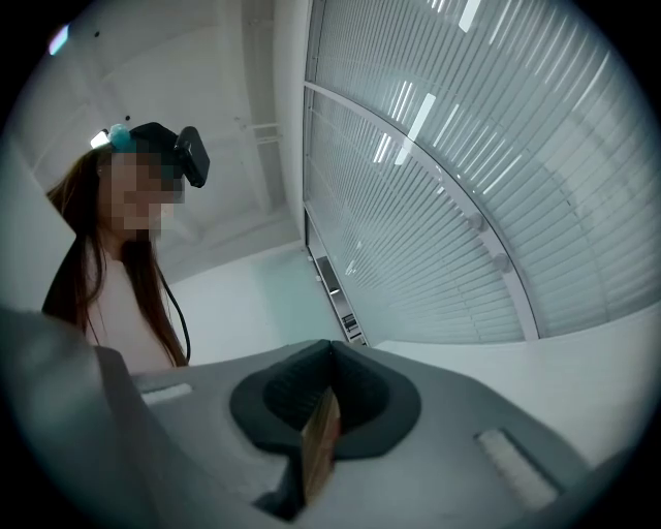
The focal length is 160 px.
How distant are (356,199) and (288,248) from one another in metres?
2.077

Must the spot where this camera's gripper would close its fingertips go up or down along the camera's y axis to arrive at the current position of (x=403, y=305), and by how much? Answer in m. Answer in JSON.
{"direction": "down", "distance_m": 0.137}

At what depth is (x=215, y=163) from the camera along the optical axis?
1703 mm

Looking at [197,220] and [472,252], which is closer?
[472,252]

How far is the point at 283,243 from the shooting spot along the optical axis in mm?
2695

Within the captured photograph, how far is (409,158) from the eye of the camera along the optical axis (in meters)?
0.381

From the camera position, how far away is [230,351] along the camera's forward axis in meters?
1.876

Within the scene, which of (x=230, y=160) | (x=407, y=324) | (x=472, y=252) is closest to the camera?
(x=472, y=252)

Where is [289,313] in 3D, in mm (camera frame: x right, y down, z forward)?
(-617, 751, 2194)

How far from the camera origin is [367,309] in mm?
1035

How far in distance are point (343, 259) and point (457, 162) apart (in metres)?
0.959

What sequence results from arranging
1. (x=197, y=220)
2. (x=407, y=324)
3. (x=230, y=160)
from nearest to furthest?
(x=407, y=324), (x=230, y=160), (x=197, y=220)

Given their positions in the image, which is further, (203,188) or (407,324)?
(203,188)

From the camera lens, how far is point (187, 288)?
6.883 ft

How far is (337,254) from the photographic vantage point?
1.279 m

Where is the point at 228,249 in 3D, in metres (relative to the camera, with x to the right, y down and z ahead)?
(-1.871, -0.244, 2.530)

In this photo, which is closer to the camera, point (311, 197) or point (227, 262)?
point (311, 197)

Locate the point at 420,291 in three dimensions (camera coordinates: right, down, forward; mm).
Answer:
(330, 107, 522)

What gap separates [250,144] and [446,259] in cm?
244.8

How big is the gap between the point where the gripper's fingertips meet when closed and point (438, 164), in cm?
43.9

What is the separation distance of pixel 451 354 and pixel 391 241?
17.80 inches

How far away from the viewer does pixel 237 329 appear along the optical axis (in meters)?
2.004

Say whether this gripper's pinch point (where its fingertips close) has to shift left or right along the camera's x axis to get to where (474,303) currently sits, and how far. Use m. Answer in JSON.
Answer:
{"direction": "right", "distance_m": 0.393}

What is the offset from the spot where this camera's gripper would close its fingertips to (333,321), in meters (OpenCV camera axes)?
(0.031, 0.825, 2.118)

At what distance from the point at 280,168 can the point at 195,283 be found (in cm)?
246.8

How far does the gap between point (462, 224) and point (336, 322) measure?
2165 millimetres

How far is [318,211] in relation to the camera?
1.387 meters
